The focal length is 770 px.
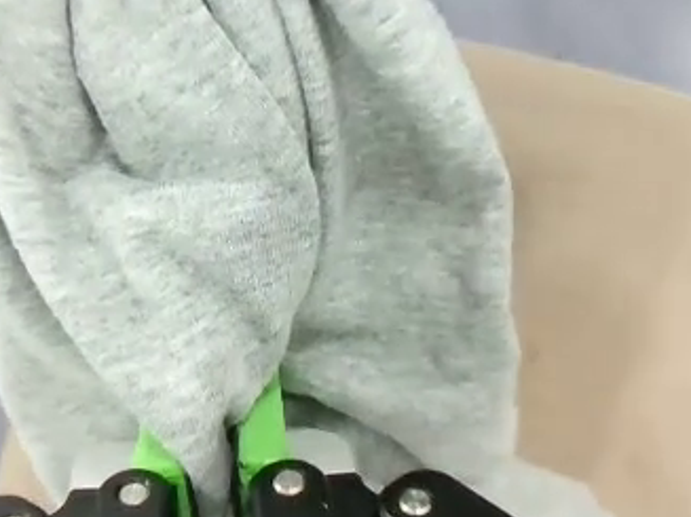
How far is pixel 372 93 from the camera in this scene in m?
0.11

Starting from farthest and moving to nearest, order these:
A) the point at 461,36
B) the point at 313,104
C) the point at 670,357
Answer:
1. the point at 461,36
2. the point at 670,357
3. the point at 313,104

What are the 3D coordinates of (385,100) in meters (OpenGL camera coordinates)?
(0.006, 0.023, -0.112)

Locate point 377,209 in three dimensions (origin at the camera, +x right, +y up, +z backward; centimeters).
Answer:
(0.5, 0.8, -12.3)

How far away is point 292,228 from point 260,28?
0.097 feet

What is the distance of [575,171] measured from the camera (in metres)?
0.49

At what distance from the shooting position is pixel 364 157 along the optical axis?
119 millimetres

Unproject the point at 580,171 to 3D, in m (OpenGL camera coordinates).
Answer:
(0.154, 0.054, -0.485)

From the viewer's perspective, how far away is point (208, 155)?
0.351 feet

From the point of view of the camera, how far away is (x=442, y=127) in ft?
0.37

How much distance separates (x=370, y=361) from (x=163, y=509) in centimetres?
4.9

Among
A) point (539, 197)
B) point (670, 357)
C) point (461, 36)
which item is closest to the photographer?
point (670, 357)

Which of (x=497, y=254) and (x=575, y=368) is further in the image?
(x=575, y=368)

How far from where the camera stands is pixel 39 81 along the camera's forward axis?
10.2 centimetres

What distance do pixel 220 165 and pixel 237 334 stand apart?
25mm

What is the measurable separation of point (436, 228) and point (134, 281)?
48mm

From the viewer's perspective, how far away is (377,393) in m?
0.14

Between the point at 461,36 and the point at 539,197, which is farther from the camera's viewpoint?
the point at 461,36

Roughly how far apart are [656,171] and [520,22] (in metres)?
1.01

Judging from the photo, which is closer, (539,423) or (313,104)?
(313,104)

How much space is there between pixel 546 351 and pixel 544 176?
0.11 m

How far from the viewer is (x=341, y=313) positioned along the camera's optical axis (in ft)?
0.43

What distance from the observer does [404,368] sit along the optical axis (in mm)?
135
